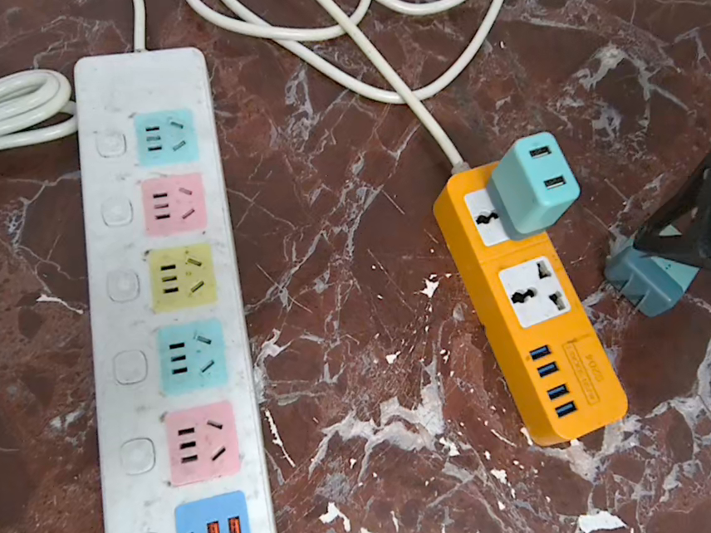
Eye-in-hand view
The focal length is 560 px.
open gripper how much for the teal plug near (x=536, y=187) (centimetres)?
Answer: 4.3 centimetres
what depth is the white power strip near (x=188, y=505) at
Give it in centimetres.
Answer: 27.2 centimetres
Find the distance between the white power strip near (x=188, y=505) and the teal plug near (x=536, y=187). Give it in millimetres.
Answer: 233 millimetres
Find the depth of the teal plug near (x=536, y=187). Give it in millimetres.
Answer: 298 millimetres
